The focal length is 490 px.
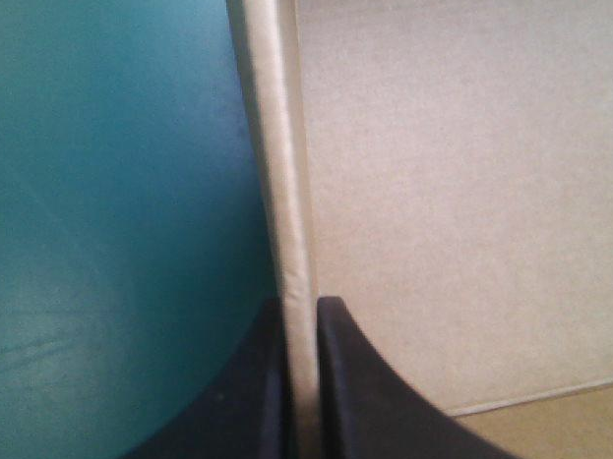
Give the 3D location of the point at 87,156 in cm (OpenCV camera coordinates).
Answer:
(-8.6, -2.9, 19.0)

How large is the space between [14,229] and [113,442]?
94 millimetres

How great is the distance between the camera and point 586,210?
0.176 metres

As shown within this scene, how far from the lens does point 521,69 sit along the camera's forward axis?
0.529 ft

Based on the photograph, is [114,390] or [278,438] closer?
[278,438]

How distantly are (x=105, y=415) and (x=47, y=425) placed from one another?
0.023 m

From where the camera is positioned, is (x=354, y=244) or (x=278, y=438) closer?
(x=278, y=438)

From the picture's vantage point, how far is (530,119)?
0.165m

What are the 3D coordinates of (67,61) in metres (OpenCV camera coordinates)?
(-0.093, -0.065, 0.186)

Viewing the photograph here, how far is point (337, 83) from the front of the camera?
0.155 metres

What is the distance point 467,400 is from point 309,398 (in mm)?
117

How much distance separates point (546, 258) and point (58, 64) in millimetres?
197

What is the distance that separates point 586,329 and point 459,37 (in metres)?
0.117

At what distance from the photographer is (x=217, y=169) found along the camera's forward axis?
19.4 cm

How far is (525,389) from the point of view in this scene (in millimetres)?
187

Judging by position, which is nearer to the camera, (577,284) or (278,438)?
(278,438)

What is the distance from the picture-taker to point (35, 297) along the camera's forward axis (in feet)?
0.635

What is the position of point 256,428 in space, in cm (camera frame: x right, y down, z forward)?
(-0.7, 2.7, 6.8)

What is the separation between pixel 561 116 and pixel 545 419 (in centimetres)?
10.7

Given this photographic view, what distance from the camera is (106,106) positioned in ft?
0.619

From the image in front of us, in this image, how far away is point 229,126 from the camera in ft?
0.635
